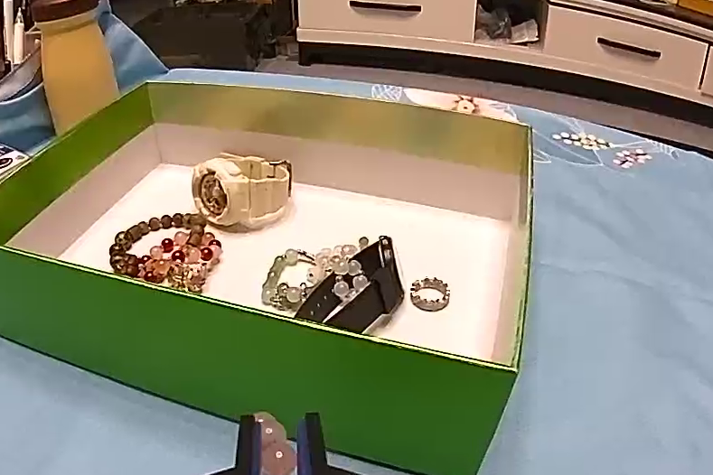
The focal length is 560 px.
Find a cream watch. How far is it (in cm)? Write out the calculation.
Location: (242, 190)
Edge pixels: (192, 193), (291, 193)
Apparent span = 291 − 192 = 99 px
True span ≈ 6.5 cm
Depth = focal length × true span / apparent span = 560 × 6.5 / 99 = 36.8 cm
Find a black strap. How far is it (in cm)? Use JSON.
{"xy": [372, 296], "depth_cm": 27.5}
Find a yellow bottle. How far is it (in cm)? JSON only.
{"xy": [77, 68], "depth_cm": 44.9}
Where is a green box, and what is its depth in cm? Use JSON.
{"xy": [256, 348], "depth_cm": 20.4}
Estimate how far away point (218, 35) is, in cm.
170.6
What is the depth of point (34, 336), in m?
0.274
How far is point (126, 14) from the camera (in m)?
2.767
